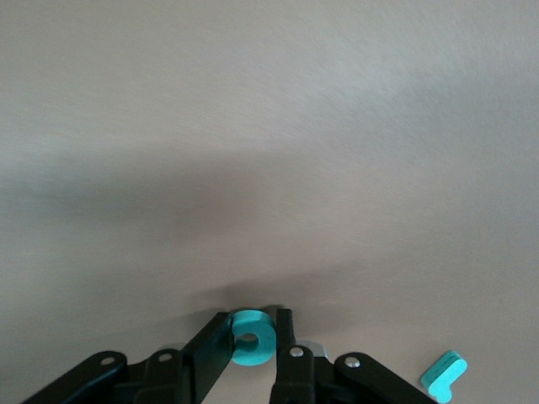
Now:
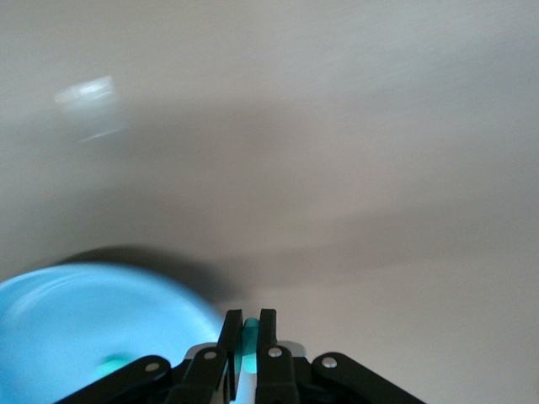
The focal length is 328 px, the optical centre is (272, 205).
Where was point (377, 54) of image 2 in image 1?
[121, 132]
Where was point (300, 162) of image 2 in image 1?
[48, 272]
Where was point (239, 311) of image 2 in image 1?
on the gripper
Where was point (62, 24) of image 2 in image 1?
out of view
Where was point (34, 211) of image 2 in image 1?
out of view
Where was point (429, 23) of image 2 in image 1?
[179, 92]
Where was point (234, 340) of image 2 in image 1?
on the gripper
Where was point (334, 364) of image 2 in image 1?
on the gripper
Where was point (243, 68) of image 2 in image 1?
out of view
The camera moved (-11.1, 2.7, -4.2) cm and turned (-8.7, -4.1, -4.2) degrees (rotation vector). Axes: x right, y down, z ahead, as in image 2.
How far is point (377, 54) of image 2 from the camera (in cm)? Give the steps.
Same point in image 1: (121, 132)
Lens distortion: small
Without the rotation = (121, 132) rotated by (8.7, 4.1, 4.2) degrees = (150, 70)
Shift in x = 150 − 377 = -227 px
Pixels from centre = 150 − 272 = -122 px
Depth = (focal length × move right − pixels from centre × move ahead) / shift = (328 × (-11.1) − (-122) × (-4.2)) / (-227) = (-3640.8 − 512.4) / (-227) = -4153.2 / (-227) = 18.3 cm
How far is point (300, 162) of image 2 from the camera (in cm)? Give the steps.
Same point in image 1: (48, 272)
Lens distortion: small
Without the rotation = (48, 272) rotated by (8.7, 4.1, 4.2) degrees = (82, 205)
Shift in x = 82 − 300 = -218 px
Pixels from centre = 82 − 272 = -190 px
Depth = (focal length × move right − pixels from centre × move ahead) / shift = (328 × (-11.1) − (-190) × (-4.2)) / (-218) = (-3640.8 − 798) / (-218) = -4438.8 / (-218) = 20.4 cm
